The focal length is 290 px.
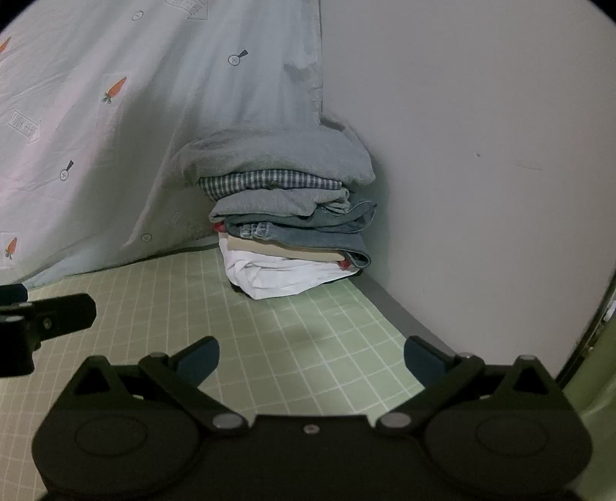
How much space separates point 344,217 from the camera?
0.44m

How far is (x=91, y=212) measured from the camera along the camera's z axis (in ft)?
1.69

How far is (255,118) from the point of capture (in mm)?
572

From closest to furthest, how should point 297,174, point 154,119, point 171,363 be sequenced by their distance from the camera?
point 171,363, point 297,174, point 154,119

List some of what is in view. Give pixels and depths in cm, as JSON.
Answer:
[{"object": "wall", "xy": [481, 153], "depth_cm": 27.1}]

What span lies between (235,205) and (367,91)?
30.6cm

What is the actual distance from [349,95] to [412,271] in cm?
35.6

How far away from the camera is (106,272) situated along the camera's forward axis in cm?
58.2

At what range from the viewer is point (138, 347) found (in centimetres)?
38.6

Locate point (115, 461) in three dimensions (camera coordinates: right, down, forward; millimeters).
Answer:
(-37, 36, 34)

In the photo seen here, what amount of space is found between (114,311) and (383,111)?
2.012ft

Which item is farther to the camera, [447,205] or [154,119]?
[154,119]

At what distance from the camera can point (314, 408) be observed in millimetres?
316

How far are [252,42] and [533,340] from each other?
2.384 feet

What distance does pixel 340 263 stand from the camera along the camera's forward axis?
502 millimetres

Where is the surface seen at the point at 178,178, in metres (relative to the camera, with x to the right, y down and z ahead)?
(-0.214, -0.138, 0.398)

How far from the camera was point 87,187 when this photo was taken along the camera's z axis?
477 millimetres

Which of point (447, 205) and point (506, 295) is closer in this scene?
point (506, 295)
